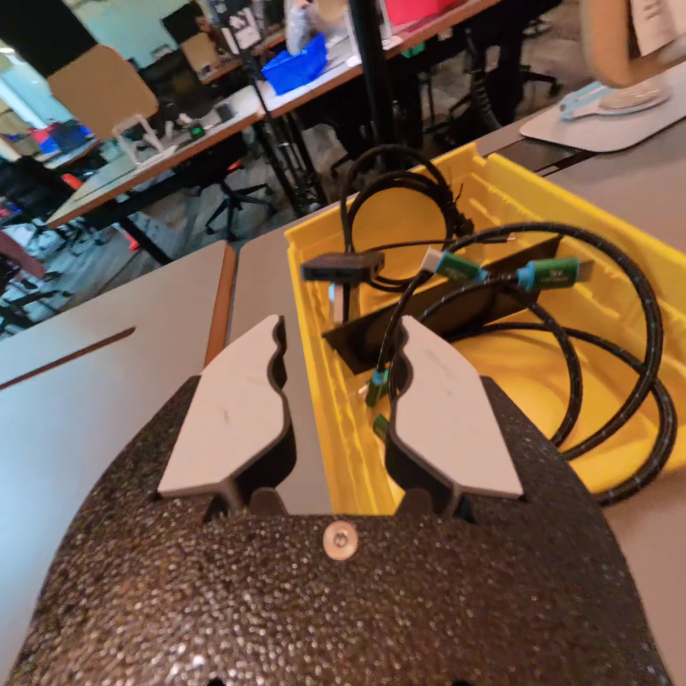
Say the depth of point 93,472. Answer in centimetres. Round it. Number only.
31
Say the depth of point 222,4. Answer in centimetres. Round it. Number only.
100
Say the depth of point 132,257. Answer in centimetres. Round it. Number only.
283
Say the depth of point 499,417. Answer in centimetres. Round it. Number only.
8
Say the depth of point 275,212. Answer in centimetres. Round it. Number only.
233
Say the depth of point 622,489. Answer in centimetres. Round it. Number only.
14
